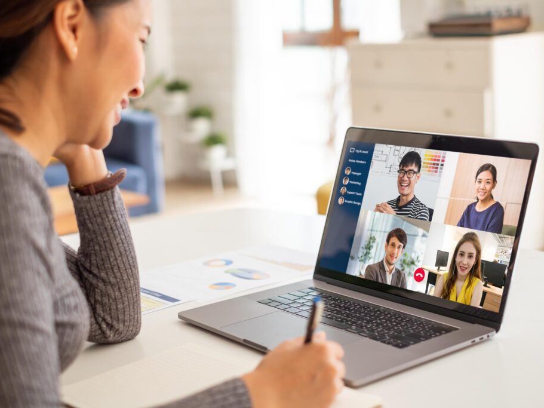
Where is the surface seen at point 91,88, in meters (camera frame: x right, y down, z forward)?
(-0.20, -0.13, 0.82)

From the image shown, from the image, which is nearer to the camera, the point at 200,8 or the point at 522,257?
the point at 522,257

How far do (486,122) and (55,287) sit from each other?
3005 mm

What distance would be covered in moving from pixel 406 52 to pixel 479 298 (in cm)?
279

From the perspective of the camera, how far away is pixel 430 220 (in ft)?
3.64

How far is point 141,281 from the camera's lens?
1371 millimetres

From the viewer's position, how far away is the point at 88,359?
102cm

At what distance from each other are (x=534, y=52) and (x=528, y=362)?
2962 millimetres

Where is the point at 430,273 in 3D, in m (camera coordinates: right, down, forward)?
(0.23, 0.10, 1.10)

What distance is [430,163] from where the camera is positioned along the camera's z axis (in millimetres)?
1147

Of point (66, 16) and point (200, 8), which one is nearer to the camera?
point (66, 16)

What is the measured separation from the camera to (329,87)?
501cm

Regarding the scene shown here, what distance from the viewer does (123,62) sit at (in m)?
0.83

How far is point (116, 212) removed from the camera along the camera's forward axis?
3.69 feet

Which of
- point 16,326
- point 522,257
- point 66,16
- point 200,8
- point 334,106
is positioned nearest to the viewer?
point 16,326

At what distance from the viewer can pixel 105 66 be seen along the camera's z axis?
82 centimetres

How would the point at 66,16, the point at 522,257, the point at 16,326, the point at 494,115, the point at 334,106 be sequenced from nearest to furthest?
the point at 16,326
the point at 66,16
the point at 522,257
the point at 494,115
the point at 334,106

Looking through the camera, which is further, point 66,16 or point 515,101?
point 515,101

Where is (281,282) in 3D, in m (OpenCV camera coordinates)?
(0.02, 0.14, 1.32)

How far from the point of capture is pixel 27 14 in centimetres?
76

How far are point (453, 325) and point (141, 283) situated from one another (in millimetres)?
583

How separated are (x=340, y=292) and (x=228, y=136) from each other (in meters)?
4.75

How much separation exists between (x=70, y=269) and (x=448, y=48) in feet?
9.03
